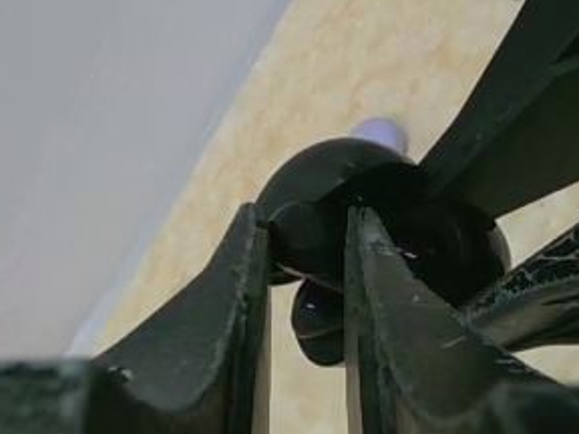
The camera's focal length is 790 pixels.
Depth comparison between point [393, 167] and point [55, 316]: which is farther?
point [55, 316]
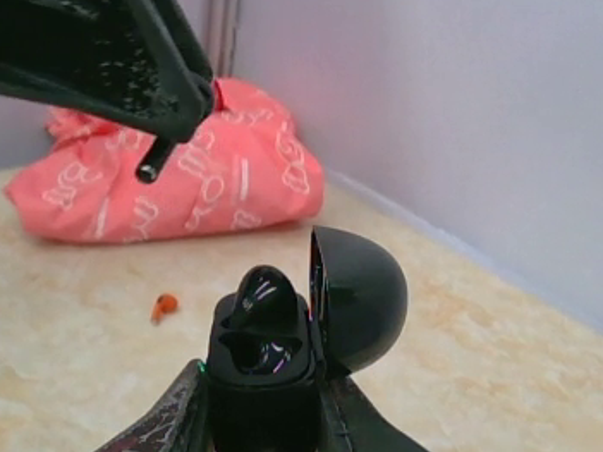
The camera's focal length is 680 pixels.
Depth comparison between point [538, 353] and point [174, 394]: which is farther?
point [538, 353]
